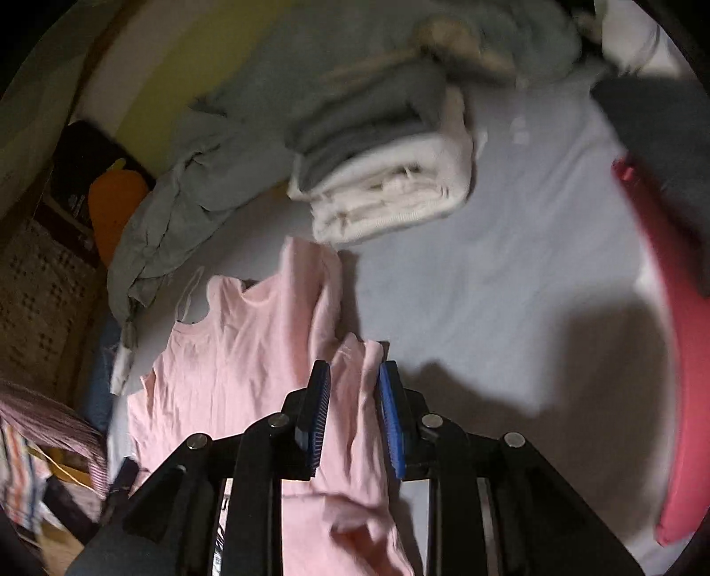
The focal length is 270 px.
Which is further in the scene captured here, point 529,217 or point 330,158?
point 330,158

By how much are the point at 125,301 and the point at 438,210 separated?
98.4cm

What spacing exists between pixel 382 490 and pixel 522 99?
36.3 cm

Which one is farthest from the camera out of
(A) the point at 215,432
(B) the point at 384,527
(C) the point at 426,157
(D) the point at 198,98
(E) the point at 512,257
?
(D) the point at 198,98

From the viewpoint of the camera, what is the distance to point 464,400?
0.13m

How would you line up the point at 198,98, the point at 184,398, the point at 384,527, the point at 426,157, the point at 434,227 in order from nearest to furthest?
the point at 384,527, the point at 426,157, the point at 434,227, the point at 184,398, the point at 198,98

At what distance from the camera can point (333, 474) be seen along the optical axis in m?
0.14

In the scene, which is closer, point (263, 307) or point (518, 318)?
point (518, 318)

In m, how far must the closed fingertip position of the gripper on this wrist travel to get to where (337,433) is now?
0.05

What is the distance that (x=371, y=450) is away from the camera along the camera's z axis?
13.6 centimetres

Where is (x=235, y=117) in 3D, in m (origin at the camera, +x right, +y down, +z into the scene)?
(-0.330, -0.502, 0.577)

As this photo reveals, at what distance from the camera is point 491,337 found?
13.7 cm

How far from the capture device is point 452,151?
0.553 feet

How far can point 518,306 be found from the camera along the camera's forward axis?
133 mm

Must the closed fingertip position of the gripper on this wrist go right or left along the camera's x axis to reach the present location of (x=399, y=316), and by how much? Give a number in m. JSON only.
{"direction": "right", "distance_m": 0.029}

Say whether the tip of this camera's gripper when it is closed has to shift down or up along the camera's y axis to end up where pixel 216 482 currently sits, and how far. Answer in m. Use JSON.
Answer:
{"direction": "down", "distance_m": 0.017}

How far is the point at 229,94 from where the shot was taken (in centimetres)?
62.2

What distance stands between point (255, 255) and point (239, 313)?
4.71 inches

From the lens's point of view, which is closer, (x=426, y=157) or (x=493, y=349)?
(x=493, y=349)

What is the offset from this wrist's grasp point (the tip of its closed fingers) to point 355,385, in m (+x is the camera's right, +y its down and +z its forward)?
(-0.001, 0.016, 0.032)

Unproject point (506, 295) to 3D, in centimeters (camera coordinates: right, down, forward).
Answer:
(8.7, -0.2, 14.0)

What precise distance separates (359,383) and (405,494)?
76 mm

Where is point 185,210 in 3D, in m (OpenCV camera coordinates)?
(-0.421, -0.219, 0.559)

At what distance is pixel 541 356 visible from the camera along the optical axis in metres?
0.12

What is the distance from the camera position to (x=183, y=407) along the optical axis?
303mm

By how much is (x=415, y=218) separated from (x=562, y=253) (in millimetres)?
114

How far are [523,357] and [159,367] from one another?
0.54 meters
